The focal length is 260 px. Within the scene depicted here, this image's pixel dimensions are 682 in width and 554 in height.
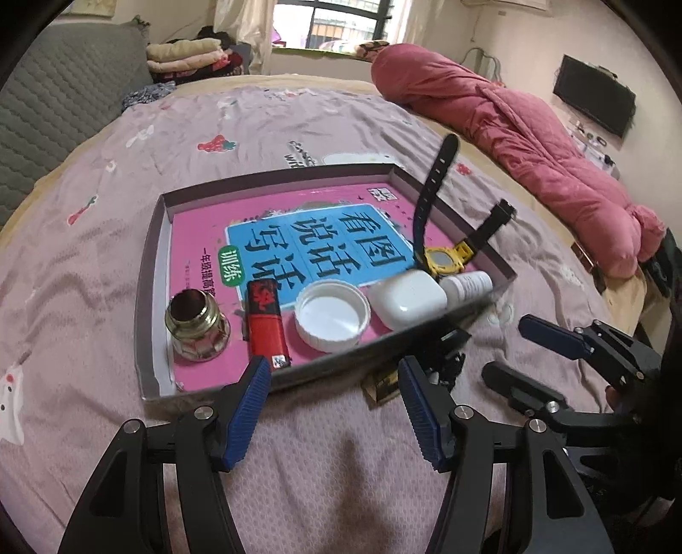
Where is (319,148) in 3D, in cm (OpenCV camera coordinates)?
(-3.2, -25.4, 41.5)

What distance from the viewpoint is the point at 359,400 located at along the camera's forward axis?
165mm

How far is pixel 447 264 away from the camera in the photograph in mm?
221

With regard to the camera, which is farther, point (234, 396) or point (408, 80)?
point (408, 80)

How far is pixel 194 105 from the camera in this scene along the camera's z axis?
20.79 inches

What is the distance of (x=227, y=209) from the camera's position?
26.2cm

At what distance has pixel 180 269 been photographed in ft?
0.660

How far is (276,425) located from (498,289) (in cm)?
20.2

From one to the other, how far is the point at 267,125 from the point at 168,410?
535 millimetres

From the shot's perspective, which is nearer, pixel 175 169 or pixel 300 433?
pixel 300 433

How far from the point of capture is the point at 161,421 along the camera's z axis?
0.392 ft

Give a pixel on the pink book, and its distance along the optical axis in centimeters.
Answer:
(205, 256), 21.5 centimeters

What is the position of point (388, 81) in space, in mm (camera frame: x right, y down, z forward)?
(205, -830, 778)

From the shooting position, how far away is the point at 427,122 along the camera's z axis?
0.762 metres

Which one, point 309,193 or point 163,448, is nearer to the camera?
point 163,448

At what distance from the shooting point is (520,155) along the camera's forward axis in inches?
21.95

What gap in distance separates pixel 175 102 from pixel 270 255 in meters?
0.797

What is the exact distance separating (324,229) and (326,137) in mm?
313
